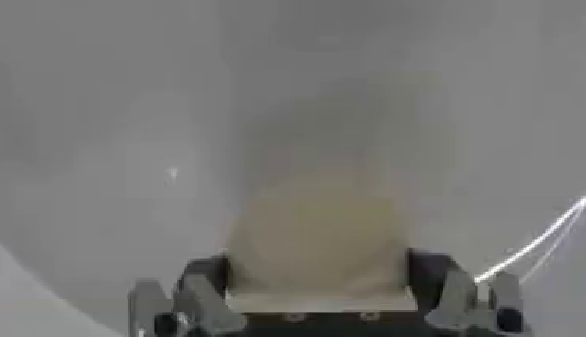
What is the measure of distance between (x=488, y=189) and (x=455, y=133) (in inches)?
1.31

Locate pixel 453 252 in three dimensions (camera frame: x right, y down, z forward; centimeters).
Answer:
(7.9, 4.1, 25.5)

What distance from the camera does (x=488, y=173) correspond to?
247 millimetres

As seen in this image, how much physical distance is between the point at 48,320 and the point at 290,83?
0.157 metres

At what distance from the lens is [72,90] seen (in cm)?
21.5

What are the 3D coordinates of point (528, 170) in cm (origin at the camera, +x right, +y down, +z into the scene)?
(11.4, 0.1, 24.9)

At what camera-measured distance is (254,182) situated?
0.236 meters

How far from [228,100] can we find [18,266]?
12.3 centimetres

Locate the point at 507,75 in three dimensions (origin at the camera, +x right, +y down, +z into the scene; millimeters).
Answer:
(99, -43, 235)

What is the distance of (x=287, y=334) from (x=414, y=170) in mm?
135

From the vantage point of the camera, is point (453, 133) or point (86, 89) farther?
point (453, 133)

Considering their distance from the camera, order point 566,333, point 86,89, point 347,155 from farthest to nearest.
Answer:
point 566,333, point 347,155, point 86,89

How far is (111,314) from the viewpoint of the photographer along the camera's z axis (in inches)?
9.40

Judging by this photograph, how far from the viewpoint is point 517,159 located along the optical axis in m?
0.246

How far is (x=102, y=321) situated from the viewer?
0.239 m

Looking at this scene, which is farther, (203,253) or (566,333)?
(566,333)

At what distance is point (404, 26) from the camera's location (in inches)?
8.89

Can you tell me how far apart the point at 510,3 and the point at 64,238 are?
223 millimetres

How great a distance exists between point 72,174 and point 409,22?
16.1 cm

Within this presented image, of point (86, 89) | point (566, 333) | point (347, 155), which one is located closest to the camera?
point (86, 89)

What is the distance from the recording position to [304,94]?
9.02 inches

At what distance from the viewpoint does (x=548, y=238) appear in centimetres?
26.2
